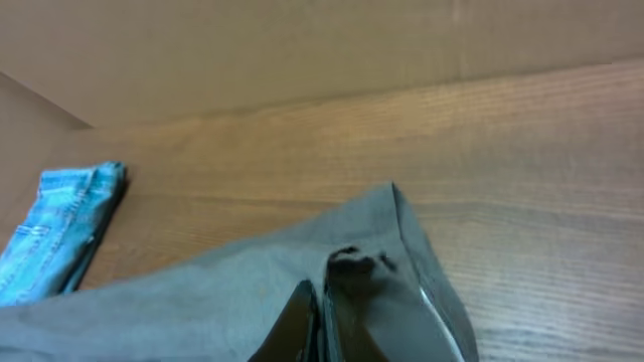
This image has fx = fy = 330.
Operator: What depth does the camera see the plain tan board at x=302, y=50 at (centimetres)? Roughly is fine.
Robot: 41
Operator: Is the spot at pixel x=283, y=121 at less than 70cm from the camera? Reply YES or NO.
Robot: YES
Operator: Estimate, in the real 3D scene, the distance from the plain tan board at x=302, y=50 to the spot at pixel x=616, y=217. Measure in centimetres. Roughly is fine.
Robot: 35
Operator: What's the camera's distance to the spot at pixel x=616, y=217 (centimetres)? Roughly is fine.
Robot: 25
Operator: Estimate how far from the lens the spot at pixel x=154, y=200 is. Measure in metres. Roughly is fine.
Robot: 0.52
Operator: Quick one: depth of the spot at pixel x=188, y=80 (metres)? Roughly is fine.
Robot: 0.52
